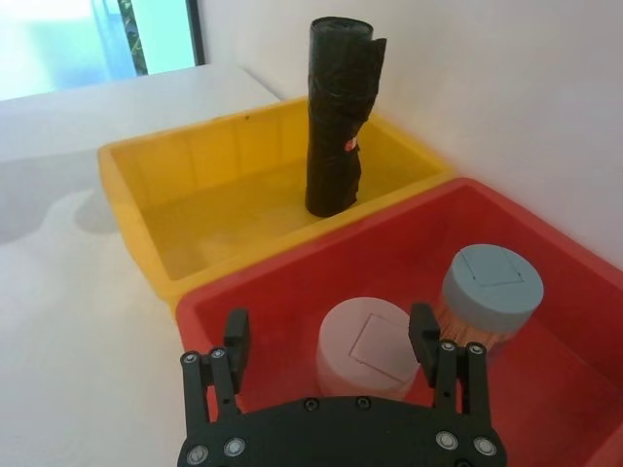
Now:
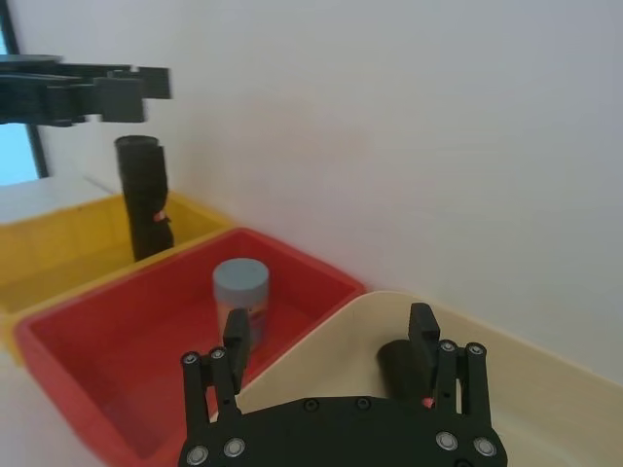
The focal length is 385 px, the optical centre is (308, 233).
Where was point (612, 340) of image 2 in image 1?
out of view
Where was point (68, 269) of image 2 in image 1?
[228, 192]
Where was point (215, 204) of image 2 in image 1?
[423, 132]
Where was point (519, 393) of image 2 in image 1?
out of view
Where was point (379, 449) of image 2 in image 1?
on the gripper
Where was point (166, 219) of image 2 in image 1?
[357, 147]
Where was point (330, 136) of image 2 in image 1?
out of view
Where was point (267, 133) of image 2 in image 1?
[593, 24]
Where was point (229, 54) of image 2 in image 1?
out of view
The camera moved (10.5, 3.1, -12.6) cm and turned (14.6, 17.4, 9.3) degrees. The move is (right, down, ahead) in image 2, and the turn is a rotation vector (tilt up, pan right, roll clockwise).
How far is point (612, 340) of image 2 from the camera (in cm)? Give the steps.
Match in image 1: out of view, so can't triangulate
Depth ≈ 24.2 cm
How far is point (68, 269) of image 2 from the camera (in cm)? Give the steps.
Match in image 1: (228, 192)
Lens distortion: small
Without the rotation = (228, 192) rotated by (-14.6, -17.4, -9.3) degrees = (94, 318)
Disparity in y = 318 - 269 = 49 px
Pixels from centre = 318 - 233 = 85 px
Depth = (focal length * move down - pixels from centre * move ahead) / disparity = (385 * 3.1 - 85 * (-12.6)) / 49 = (1193.5 - (-1071)) / 49 = 2264.5 / 49 = 46.2 cm
